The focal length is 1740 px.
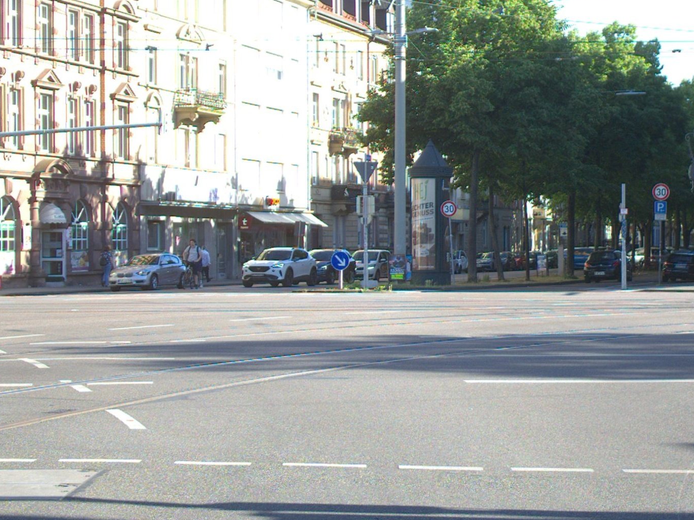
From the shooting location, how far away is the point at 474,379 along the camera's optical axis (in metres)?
17.2

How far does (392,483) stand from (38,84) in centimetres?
5898

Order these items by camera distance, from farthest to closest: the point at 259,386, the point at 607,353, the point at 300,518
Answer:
1. the point at 607,353
2. the point at 259,386
3. the point at 300,518

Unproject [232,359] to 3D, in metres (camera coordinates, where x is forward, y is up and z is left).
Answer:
(19.66, -1.12, 1.29)

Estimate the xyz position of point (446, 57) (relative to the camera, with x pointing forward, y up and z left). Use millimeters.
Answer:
(67761, 7823, -3883)

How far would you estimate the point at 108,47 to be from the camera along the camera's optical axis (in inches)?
2887

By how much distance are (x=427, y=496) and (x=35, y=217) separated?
5896 centimetres

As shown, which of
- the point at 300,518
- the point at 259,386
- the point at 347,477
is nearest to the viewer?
the point at 300,518

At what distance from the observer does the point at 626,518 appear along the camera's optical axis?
365 inches

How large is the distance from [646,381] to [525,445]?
529 centimetres

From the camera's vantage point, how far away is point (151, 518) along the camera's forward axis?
892 cm

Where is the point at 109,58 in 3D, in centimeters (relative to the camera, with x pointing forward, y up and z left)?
(7320, 837, 991)

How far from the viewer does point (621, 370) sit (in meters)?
18.4

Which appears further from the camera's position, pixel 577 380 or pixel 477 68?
pixel 477 68

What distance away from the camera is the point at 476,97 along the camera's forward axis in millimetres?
65997

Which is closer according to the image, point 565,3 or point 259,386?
point 259,386

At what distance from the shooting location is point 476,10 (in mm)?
67743

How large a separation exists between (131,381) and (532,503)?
7841 millimetres

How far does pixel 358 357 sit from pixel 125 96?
55584 mm

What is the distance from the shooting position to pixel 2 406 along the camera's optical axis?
14.5 metres

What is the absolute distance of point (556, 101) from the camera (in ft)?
225

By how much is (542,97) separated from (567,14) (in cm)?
371

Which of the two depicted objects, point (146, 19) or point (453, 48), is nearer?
point (453, 48)
